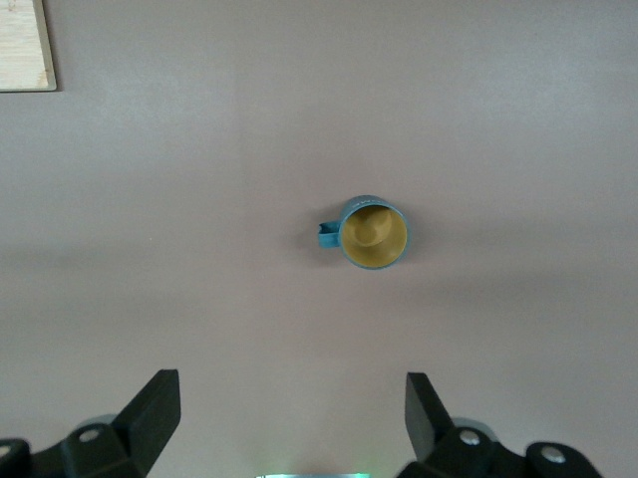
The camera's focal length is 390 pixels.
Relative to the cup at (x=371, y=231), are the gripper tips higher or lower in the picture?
lower
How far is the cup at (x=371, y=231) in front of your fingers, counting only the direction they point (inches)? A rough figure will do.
15 inches
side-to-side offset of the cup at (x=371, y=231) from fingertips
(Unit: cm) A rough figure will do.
8 centimeters right
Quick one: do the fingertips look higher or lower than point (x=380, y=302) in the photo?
lower
